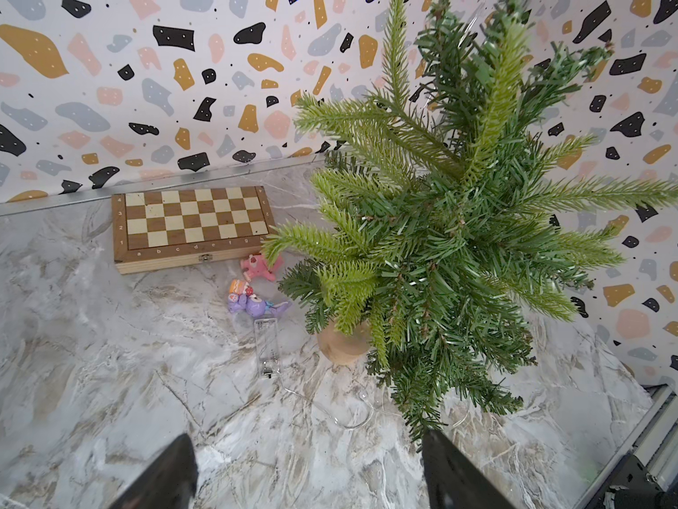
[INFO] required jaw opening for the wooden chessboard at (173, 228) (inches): 4.7
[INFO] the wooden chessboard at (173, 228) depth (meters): 0.454
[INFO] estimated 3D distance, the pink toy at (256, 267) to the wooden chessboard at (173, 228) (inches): 5.4
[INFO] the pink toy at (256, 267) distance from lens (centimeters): 47.2
